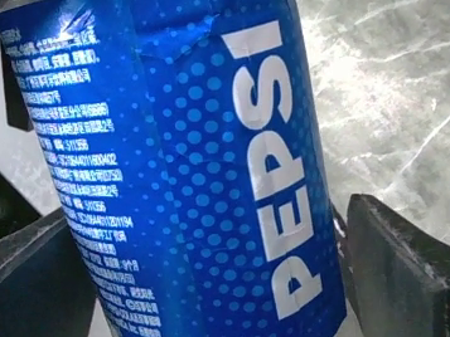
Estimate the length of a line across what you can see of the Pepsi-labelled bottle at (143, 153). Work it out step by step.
Actual size ≈ 5.1 cm
Opposite edges: (49, 168), (317, 126)
Size in pixels = √((317 − 49)² + (168 − 126)²) = 271 px
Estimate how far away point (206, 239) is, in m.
0.095
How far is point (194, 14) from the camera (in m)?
0.085
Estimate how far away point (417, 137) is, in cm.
30.8
